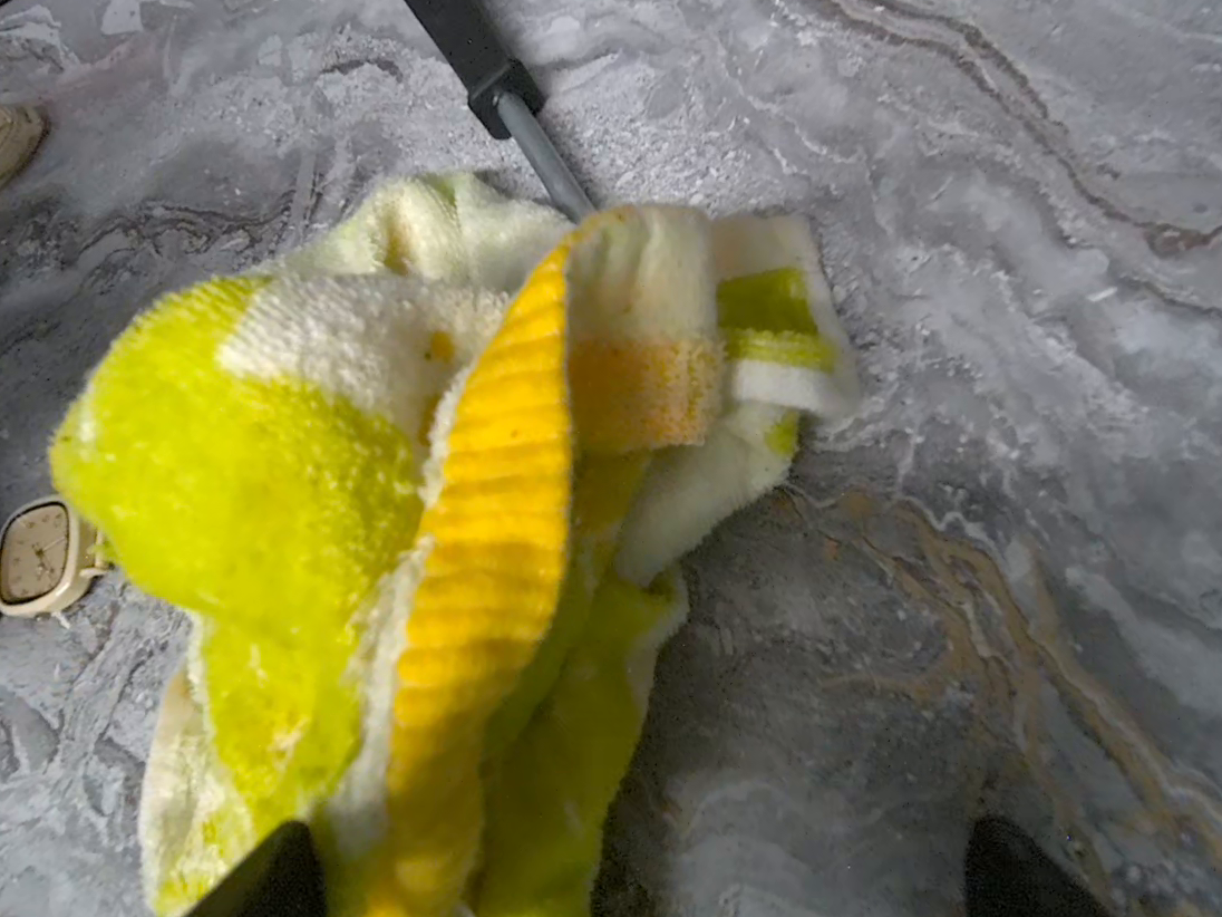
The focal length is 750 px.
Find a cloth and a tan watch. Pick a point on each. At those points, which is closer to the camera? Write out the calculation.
Cloth: pixel (408, 449), depth ~ 11.6 cm
Tan watch: pixel (45, 565), depth ~ 23.5 cm
Compare the depths: 11.6 < 23.5
Answer: cloth
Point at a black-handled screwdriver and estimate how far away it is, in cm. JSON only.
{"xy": [505, 100], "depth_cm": 21.5}
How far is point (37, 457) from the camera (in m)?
0.263
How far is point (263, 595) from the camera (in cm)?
11.3
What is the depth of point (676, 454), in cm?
14.0
